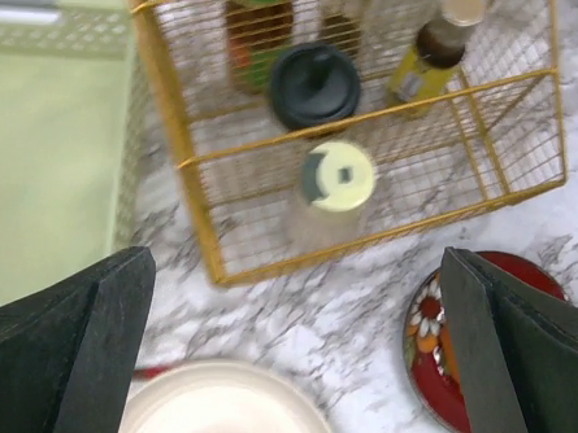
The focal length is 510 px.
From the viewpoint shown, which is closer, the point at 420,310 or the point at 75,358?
the point at 75,358

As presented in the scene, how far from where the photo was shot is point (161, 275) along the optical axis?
445mm

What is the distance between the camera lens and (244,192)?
0.460 m

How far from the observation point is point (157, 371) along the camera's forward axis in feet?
1.400

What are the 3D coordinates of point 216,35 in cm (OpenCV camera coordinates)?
(-6.9, -17.2, 48.0)

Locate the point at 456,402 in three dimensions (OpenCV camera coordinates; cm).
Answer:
(13.9, 15.4, 41.8)

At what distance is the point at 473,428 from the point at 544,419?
0.137 feet

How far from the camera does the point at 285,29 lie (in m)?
0.348

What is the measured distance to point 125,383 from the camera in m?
0.130

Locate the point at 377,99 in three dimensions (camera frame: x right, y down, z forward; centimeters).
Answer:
(8.5, -11.2, 47.8)

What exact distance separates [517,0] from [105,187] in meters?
0.451

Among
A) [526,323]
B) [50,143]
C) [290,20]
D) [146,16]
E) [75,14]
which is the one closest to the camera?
[526,323]

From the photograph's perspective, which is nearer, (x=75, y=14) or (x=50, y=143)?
(x=75, y=14)

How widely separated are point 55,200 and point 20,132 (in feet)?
0.232

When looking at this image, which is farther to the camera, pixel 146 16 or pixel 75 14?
pixel 75 14

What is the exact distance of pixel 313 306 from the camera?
444 millimetres

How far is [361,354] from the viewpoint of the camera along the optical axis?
43.8cm

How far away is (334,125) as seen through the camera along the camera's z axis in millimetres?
310

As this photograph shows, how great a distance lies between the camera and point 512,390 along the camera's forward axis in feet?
0.309

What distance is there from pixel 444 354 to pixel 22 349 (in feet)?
1.297

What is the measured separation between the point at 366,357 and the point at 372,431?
60 millimetres

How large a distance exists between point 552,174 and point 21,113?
497mm

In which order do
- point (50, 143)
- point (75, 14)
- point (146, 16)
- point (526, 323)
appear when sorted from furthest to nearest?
1. point (50, 143)
2. point (75, 14)
3. point (146, 16)
4. point (526, 323)
